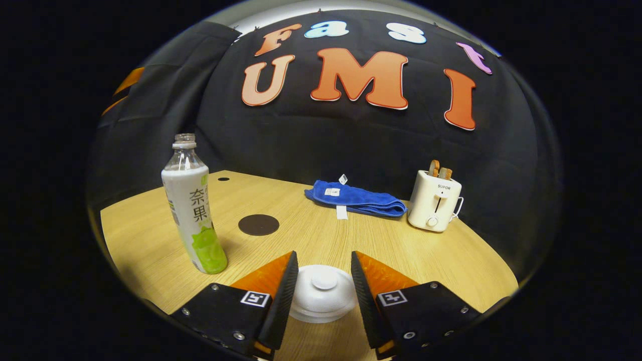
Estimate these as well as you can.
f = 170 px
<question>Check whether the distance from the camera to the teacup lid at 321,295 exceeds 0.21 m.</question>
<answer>No</answer>
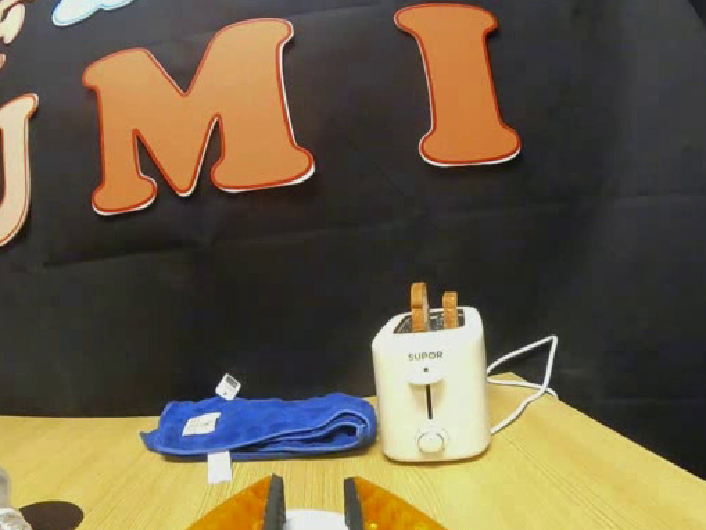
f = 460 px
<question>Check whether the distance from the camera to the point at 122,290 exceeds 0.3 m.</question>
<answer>Yes</answer>
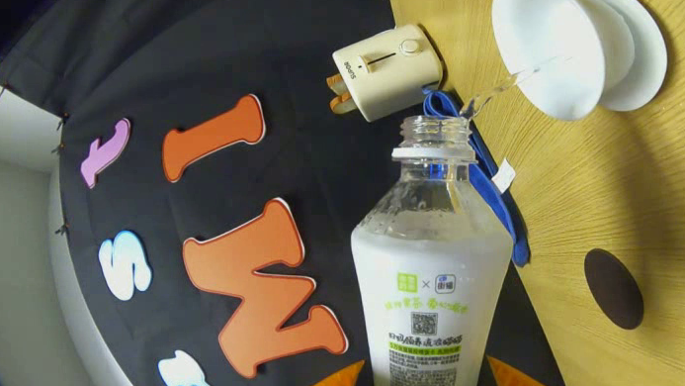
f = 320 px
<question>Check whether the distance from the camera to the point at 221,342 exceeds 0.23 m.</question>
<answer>Yes</answer>
